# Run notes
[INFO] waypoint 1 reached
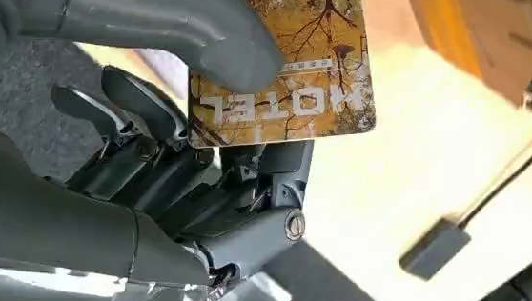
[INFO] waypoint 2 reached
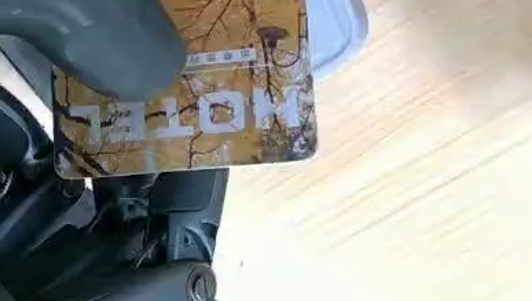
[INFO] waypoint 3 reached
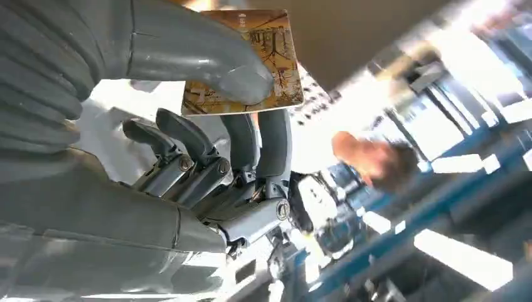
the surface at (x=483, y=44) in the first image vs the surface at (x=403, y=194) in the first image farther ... The surface at (x=403, y=194) in the first image.
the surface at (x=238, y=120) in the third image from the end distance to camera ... 12 cm.
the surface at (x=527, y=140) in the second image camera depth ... 26 cm.
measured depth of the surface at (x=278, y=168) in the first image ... 14 cm.
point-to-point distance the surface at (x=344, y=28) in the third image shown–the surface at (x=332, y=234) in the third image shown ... 200 cm.
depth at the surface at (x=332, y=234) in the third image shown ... 211 cm.
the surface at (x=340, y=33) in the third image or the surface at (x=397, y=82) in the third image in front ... The surface at (x=340, y=33) in the third image.
